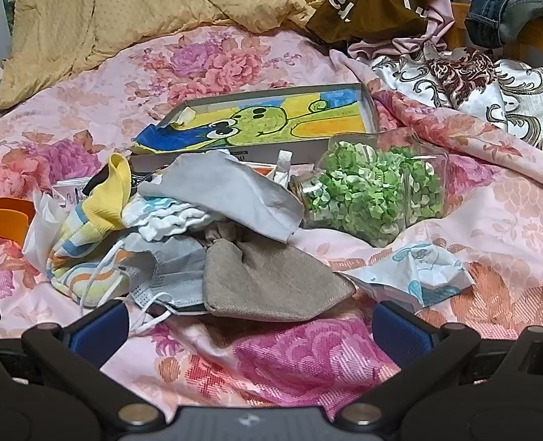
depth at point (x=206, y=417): 56 mm.
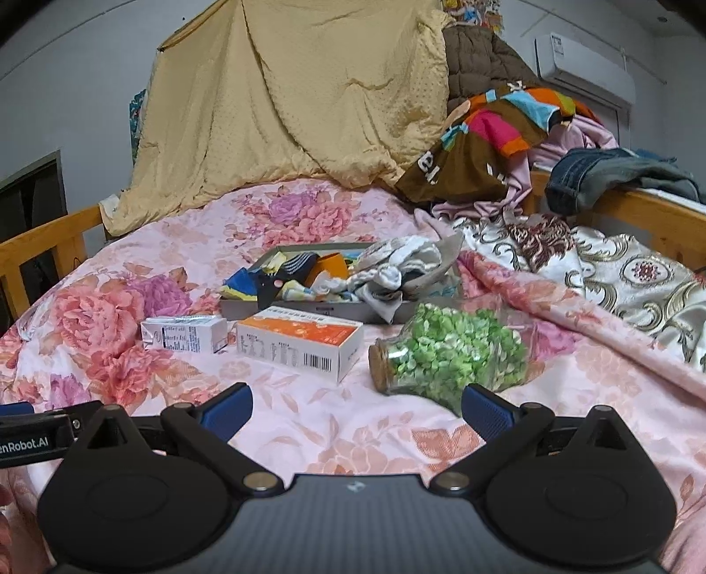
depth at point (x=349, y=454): 239 mm.
